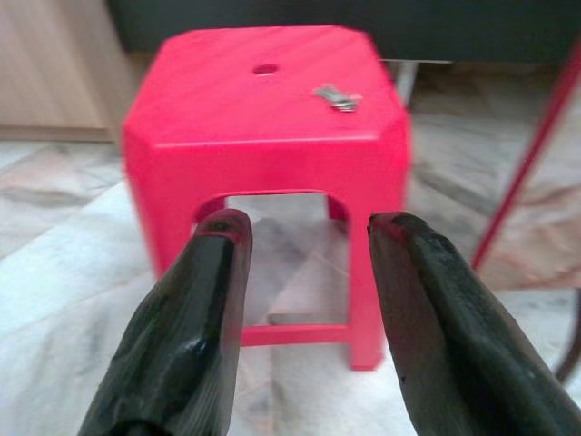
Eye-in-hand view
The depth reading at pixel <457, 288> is 6 cm.
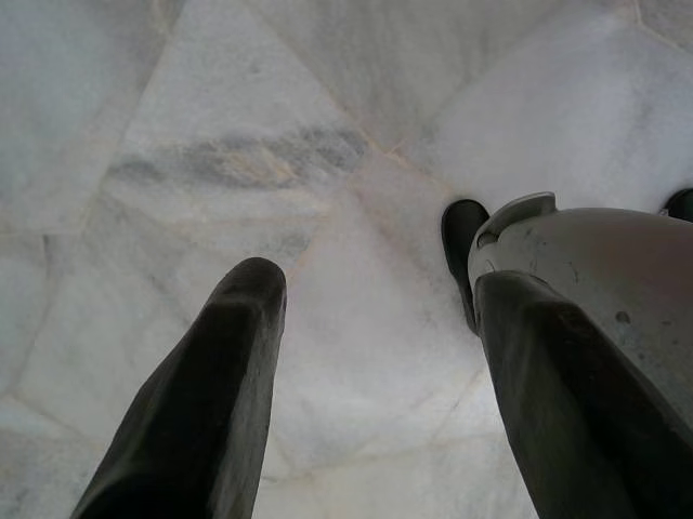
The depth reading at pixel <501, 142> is 59 cm.
